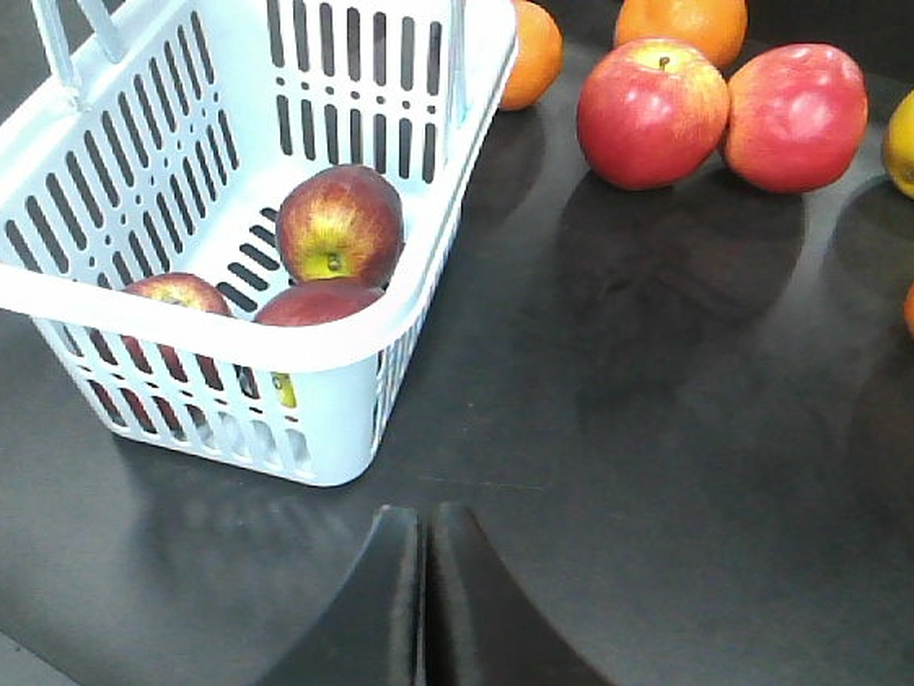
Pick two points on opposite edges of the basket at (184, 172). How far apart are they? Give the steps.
True span ≈ 19.8 cm
Edge pixels: (14, 112), (443, 263)
Apparent span = √((443 - 14)² + (263 - 112)²) = 455 px
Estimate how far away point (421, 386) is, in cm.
45.1
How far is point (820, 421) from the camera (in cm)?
45.4
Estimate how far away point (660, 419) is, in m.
0.45
